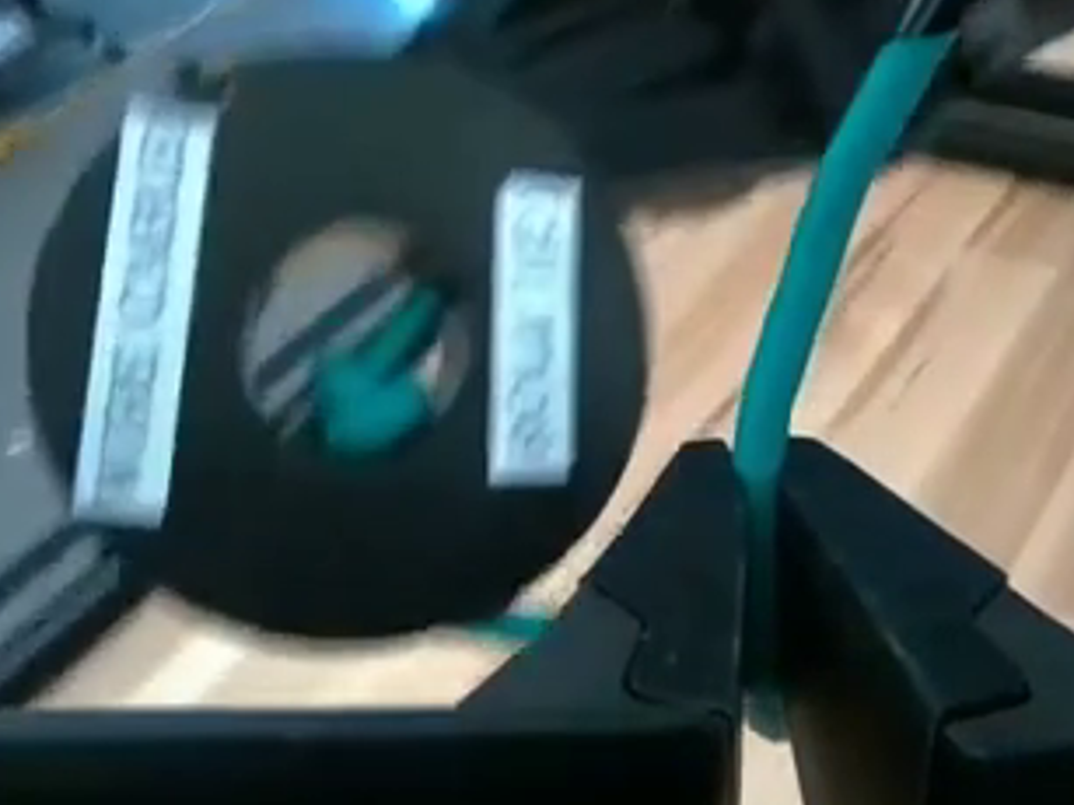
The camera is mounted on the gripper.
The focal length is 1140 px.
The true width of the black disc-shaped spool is 50 millimetres.
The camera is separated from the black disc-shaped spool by 120 millimetres.
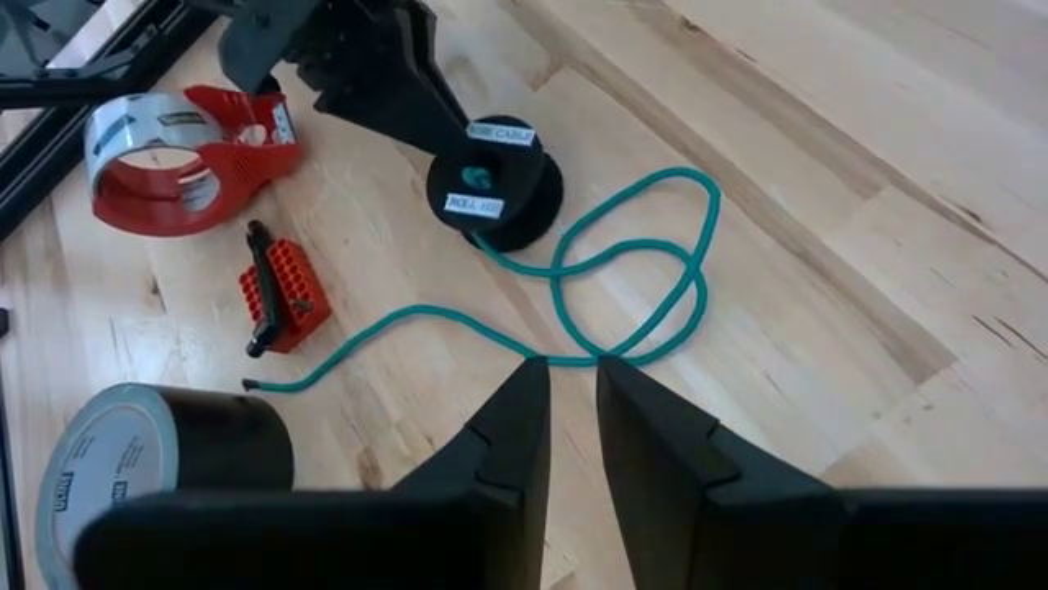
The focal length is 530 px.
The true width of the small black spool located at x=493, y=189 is 60 millimetres.
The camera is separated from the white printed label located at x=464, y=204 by 269 millimetres.
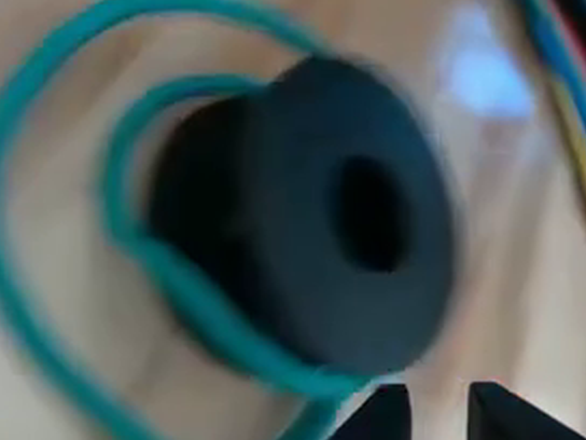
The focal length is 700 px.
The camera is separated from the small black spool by 130 millimetres.
